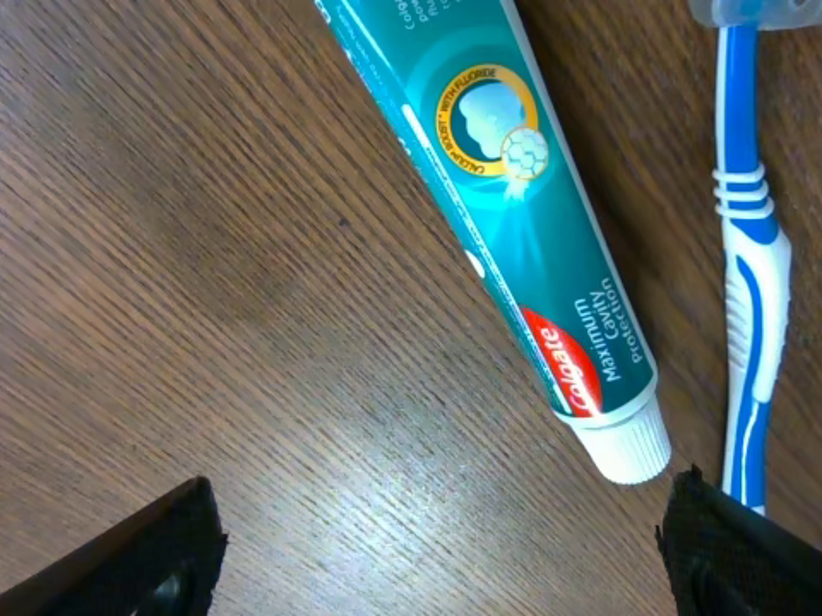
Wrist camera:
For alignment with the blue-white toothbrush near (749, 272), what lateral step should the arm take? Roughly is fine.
6 cm to the right
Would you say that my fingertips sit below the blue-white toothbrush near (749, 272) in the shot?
yes
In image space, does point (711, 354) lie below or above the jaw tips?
above
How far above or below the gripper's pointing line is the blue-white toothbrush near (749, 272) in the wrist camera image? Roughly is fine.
3 cm up
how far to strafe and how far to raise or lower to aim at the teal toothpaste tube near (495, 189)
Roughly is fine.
1 cm to the right, 5 cm up
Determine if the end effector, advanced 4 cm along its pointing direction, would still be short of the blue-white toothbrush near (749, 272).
no
